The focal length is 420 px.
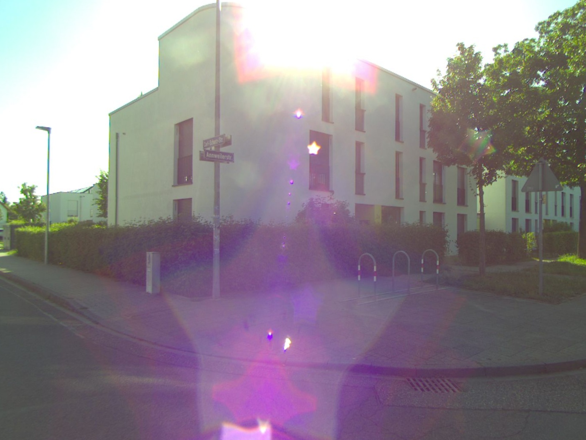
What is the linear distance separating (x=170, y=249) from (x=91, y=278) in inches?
139

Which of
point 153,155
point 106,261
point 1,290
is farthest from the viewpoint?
point 153,155

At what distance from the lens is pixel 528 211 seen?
3427 cm

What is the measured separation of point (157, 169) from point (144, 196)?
1622mm

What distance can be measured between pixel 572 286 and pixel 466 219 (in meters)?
17.3

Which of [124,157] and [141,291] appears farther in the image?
[124,157]

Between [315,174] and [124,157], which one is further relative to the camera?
[124,157]

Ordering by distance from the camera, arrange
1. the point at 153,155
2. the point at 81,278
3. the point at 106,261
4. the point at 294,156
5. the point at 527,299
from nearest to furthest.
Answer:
the point at 527,299, the point at 81,278, the point at 106,261, the point at 294,156, the point at 153,155

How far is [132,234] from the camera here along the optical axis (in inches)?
447

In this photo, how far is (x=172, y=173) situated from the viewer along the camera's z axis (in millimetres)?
16352

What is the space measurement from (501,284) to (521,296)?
72 cm

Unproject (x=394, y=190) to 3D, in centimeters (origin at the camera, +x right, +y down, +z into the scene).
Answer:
(502, -144, 2116)

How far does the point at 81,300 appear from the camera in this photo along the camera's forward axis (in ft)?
28.0

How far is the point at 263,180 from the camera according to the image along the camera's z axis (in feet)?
50.2

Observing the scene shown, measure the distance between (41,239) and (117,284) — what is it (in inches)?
401

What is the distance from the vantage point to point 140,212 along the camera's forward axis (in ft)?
60.3

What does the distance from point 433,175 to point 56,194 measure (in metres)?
58.7

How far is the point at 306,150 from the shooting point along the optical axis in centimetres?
1687

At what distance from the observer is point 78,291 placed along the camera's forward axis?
30.9 ft

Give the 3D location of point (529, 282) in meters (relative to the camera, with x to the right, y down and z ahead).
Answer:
(5.83, 1.48, 10.55)

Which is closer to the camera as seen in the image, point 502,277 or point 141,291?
point 141,291

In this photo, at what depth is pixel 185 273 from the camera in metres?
8.98

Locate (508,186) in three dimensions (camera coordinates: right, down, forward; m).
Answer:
(15.91, -2.40, 31.57)
